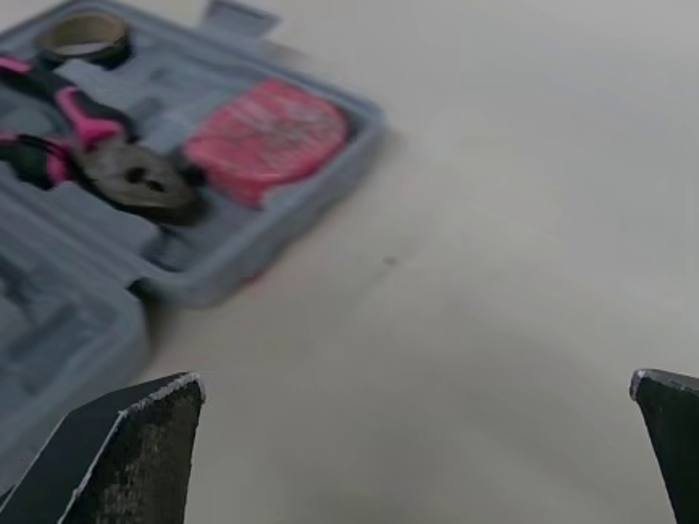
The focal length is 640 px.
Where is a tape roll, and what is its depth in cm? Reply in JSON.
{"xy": [92, 36], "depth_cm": 32.1}
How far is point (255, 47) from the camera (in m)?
0.314
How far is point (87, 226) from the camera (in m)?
0.234
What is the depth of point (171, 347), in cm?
21.5
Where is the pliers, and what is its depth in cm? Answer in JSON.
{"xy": [107, 162], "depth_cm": 25.5}
